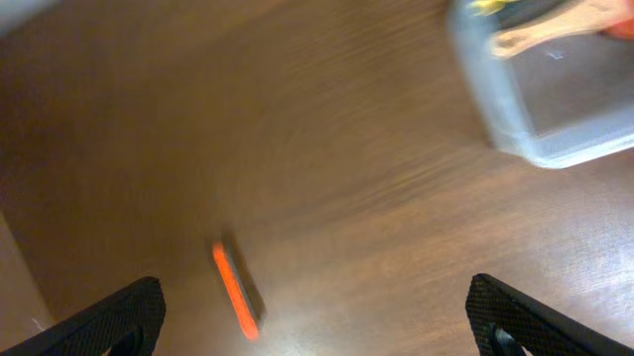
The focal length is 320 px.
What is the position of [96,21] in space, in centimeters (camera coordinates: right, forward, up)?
(-29.0, 41.6, 20.6)

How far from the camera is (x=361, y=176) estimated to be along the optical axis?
1.264 feet

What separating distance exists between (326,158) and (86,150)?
332 mm

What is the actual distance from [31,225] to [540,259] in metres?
0.680

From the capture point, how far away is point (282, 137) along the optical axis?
39.5cm

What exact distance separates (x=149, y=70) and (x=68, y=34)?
126mm

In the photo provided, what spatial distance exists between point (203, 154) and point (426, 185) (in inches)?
10.97

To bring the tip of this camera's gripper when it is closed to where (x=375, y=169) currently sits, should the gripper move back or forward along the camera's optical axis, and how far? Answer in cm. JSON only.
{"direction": "forward", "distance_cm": 28.7}

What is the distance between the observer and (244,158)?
1.329 feet

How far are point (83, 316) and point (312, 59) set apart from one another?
358 mm

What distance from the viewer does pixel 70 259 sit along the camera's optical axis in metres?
0.459

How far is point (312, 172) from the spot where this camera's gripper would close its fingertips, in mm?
301

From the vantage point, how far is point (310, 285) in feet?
1.341

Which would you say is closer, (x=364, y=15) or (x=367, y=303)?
(x=364, y=15)

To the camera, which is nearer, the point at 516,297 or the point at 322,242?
the point at 516,297

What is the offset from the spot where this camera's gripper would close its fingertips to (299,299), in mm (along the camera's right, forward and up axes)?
(-23, 318, -121)

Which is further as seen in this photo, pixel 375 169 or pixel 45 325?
pixel 45 325

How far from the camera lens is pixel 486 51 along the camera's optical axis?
0.350 m

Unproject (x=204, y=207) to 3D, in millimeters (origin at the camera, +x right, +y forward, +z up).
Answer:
(-148, 420, -37)

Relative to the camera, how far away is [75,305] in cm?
46.6

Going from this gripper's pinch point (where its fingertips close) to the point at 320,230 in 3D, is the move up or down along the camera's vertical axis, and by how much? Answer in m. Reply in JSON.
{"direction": "down", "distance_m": 0.031}

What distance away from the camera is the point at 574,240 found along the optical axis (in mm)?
358

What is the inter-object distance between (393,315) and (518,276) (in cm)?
15.3

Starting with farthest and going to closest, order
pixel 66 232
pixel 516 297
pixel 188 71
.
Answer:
pixel 66 232 → pixel 188 71 → pixel 516 297

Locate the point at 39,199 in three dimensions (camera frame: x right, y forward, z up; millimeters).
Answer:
(-400, 457, -29)

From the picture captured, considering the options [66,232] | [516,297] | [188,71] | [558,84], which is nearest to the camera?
[516,297]

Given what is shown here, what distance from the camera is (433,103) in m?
0.365
